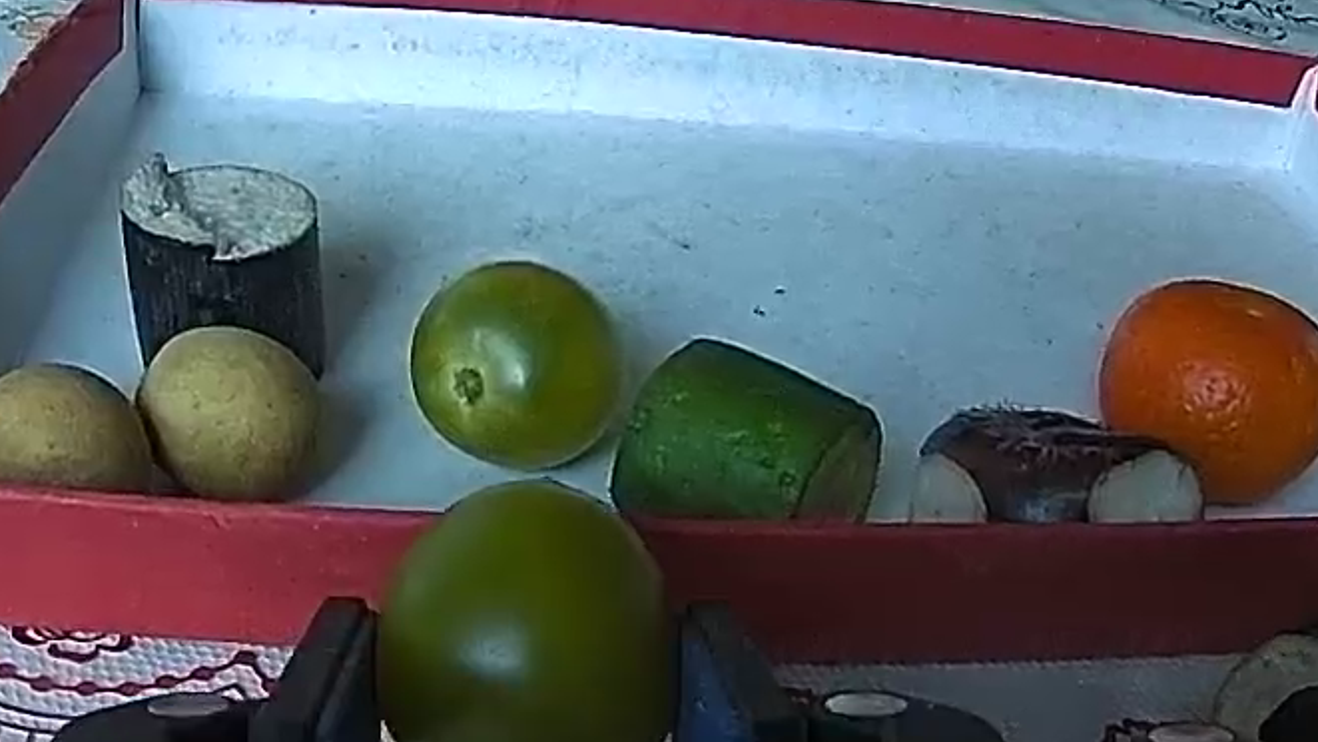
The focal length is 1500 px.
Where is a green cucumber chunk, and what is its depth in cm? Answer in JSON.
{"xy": [746, 437], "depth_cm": 21.0}
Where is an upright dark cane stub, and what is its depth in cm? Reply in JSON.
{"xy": [224, 262], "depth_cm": 23.7}
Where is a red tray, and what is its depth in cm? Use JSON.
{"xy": [942, 571], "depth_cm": 19.2}
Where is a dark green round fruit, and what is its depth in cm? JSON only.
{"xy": [527, 637], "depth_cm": 14.0}
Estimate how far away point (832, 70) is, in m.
0.36
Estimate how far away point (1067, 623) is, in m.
0.20
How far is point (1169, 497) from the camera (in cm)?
19.9
